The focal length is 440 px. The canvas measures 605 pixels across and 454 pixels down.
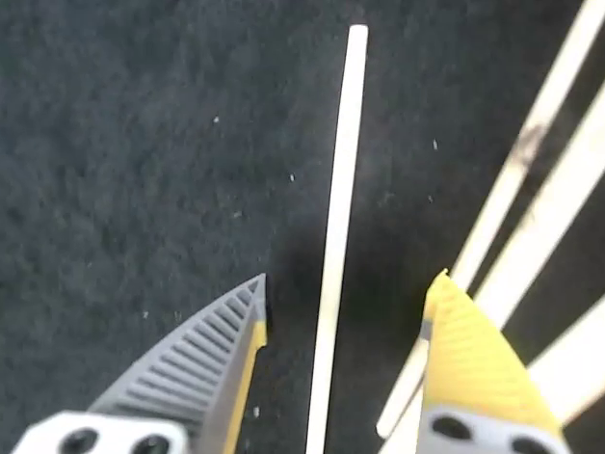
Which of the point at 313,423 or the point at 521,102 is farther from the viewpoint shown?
the point at 313,423

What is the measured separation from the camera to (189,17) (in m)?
0.111

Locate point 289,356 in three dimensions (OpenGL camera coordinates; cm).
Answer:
(-0.4, -4.2, -14.2)

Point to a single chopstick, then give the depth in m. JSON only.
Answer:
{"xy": [340, 188], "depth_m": 0.124}

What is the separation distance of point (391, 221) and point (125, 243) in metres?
0.079

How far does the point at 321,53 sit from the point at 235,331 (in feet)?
0.243

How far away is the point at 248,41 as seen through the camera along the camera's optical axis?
0.113 metres

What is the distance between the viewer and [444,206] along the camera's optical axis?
0.127m

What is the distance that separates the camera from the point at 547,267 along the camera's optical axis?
133 millimetres

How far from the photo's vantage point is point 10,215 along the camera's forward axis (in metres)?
0.127

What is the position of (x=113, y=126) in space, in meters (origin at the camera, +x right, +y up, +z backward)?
(-0.052, 0.027, -0.119)

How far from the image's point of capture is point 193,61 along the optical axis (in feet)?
0.374

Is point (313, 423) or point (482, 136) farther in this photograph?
point (313, 423)

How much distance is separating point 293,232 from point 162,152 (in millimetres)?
43

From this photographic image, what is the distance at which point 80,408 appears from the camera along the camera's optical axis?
14.8 centimetres

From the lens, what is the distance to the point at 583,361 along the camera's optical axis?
0.143m

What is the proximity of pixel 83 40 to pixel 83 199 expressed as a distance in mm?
43
